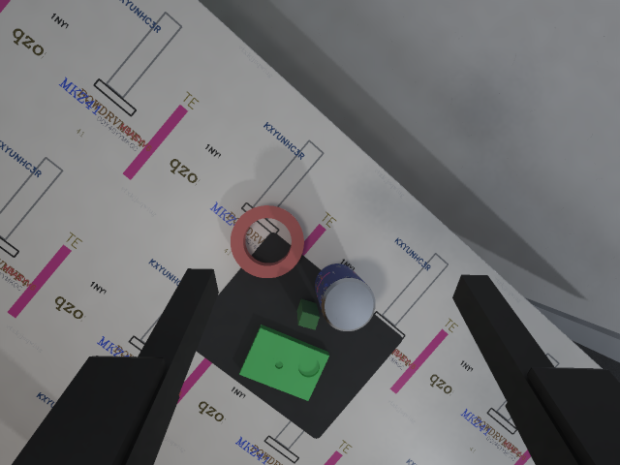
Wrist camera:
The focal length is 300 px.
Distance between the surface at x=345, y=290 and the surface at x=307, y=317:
3.4 inches
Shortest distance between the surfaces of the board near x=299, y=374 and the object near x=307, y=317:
1.8 inches
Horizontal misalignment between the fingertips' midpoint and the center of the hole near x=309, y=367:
9.3 inches
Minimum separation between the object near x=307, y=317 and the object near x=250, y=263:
2.2 inches
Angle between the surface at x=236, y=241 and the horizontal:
0 degrees
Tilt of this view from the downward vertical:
6 degrees
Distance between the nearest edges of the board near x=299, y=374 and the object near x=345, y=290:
3.0 inches
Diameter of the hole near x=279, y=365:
0.5 inches
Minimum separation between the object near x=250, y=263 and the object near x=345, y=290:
1.7 inches
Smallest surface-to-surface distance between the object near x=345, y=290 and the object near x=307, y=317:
0.4 inches
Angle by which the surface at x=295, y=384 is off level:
0 degrees
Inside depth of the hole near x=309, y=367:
0.2 inches
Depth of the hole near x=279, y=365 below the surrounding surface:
0.2 inches
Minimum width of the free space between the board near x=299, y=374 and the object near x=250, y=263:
3.4 inches
